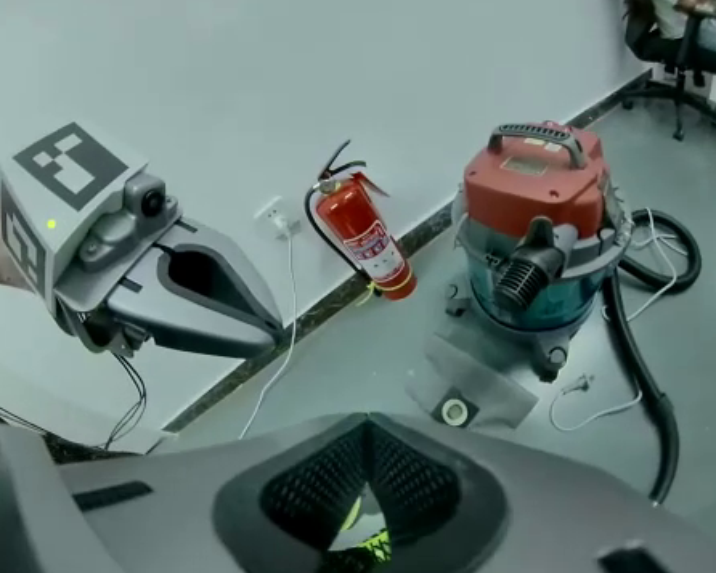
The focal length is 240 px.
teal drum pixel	[541, 256]
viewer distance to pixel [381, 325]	77.7 cm
